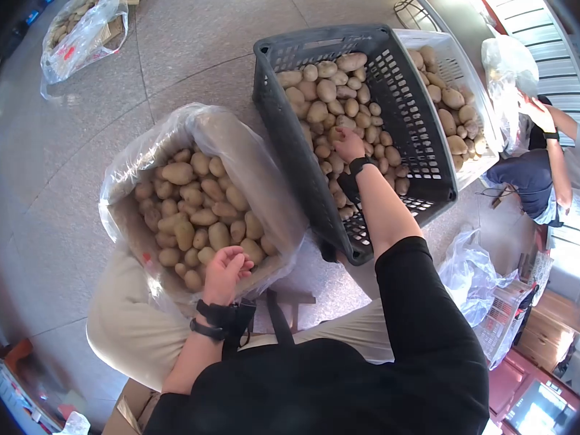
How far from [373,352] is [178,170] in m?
0.555

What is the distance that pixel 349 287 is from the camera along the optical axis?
748 millimetres

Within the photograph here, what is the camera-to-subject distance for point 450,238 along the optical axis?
31.27 inches

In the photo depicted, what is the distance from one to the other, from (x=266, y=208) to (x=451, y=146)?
54.4 centimetres

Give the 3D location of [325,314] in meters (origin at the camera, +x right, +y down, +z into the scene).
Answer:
(0.131, 0.354, 0.754)

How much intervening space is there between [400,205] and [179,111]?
0.472 metres

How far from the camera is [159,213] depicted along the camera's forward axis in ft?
1.641

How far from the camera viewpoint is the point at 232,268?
1.184 ft

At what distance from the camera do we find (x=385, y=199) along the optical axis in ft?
1.081

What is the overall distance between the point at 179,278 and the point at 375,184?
50.2cm

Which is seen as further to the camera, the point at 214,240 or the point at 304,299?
the point at 304,299

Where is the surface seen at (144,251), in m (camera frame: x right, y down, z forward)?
(-0.345, 0.079, 0.444)

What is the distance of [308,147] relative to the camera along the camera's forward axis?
0.356m

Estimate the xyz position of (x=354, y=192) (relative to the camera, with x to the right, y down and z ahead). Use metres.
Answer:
(0.126, -0.050, 0.424)

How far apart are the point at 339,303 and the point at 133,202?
0.738 m

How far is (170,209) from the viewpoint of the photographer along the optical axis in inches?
20.14

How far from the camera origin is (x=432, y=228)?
774 mm

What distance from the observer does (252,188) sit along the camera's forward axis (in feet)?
1.499

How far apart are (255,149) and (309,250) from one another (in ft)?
1.151

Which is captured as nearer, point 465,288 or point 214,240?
point 214,240
